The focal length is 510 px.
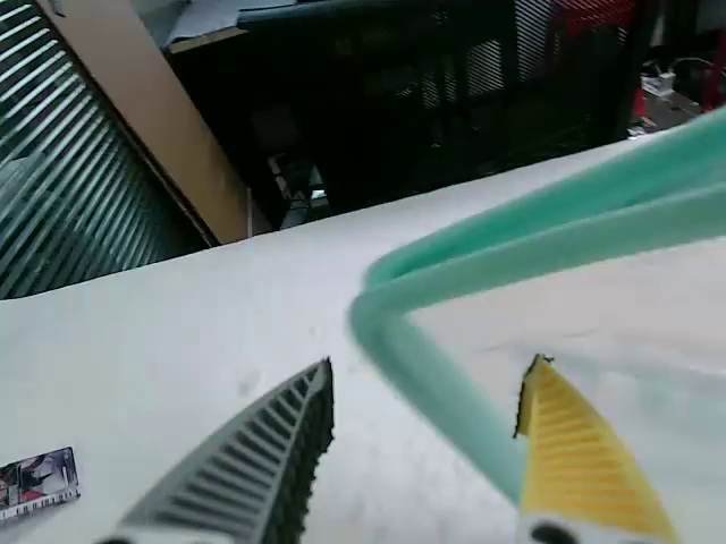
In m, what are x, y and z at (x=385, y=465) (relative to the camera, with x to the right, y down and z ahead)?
(0.014, 0.132, 0.352)

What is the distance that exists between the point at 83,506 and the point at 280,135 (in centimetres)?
166.2

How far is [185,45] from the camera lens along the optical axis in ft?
5.017

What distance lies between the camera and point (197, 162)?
54.46 inches

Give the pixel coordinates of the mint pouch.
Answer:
(477, 255)

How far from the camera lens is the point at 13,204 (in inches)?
31.07

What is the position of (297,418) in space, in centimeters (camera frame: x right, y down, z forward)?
(-1.4, 3.0, 10.7)

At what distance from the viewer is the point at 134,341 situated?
1.688 feet

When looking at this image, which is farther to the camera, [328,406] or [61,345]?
[61,345]

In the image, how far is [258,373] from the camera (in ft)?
1.457

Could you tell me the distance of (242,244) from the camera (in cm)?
59.8

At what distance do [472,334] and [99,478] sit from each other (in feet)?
1.033

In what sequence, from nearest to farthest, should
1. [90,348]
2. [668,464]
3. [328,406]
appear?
[328,406]
[668,464]
[90,348]

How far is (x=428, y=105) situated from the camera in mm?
650

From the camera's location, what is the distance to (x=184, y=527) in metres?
0.079

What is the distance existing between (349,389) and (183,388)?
0.154 meters

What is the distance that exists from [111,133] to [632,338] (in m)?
1.085

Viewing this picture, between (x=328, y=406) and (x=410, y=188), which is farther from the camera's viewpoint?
(x=410, y=188)
